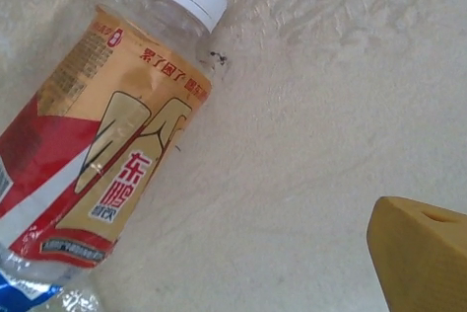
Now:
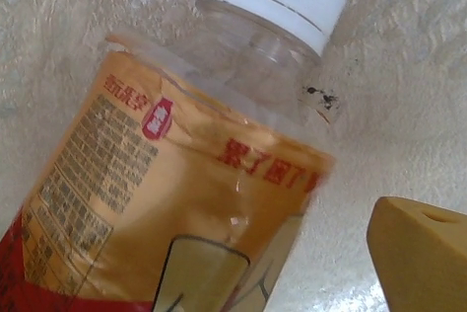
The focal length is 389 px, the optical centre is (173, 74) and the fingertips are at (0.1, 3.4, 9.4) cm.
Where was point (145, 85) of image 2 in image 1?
[111, 23]
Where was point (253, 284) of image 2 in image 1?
[153, 131]
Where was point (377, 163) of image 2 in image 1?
[251, 97]
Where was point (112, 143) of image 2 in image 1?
[92, 49]
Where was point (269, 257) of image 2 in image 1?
[163, 117]
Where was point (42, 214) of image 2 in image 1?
[51, 86]
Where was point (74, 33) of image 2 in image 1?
[74, 20]
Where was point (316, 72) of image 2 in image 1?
[216, 42]
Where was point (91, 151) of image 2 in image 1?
[81, 54]
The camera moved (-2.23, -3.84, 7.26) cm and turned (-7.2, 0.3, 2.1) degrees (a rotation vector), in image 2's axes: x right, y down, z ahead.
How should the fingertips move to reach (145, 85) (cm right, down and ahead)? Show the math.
Same point in image 1: (111, 23)
Lens distortion: small
Without the rotation = (111, 23) rotated by (7.2, -0.3, -2.1) degrees = (105, -25)
Parallax in y = -25 - 85 = -110 px
Pixels from centre = -25 - 74 = -99 px
Depth = (focal length × move down - pixels from centre × move ahead) / parallax = (389 × (-3.84) - (-99) × 7.26) / (-110) = (-1493.76 - (-718.74)) / (-110) = -775.02 / (-110) = 7.0 cm
Right of the camera = (x - centre x) × depth / focal length = (145 - 173) × 7.0 / 389 = -0.5 cm
Down from the camera = (y - centre y) × depth / focal length = (85 - 74) × 7.0 / 389 = 0.2 cm
From the fingertips = (right, down, depth) - fingertips = (-0.5, 0.2, 7.0) - (0.1, 3.4, 9.4) = (-0.6, -3.2, -2.4) cm
Would closing now pinch that exact spot? no
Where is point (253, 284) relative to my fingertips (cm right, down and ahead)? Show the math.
Same point in image 1: (153, 131)
Lens distortion: small
Without the rotation = (153, 131) rotated by (7.2, -0.3, -2.1) degrees = (152, 82)
Parallax in y = 82 - 284 = -202 px
Pixels from centre = 82 - 74 = 8 px
Depth = (focal length × move down - pixels from centre × move ahead) / parallax = (389 × (-3.84) - 8 × 7.26) / (-202) = (-1493.76 - 58.08) / (-202) = -1551.84 / (-202) = 7.7 cm
Right of the camera = (x - centre x) × depth / focal length = (253 - 173) × 7.7 / 389 = 1.6 cm
Down from the camera = (y - centre y) × depth / focal length = (284 - 74) × 7.7 / 389 = 4.2 cm
From the fingertips = (right, down, depth) - fingertips = (1.6, 4.2, 7.7) - (0.1, 3.4, 9.4) = (1.5, 0.8, -1.7) cm
Would closing now pinch that exact spot? yes
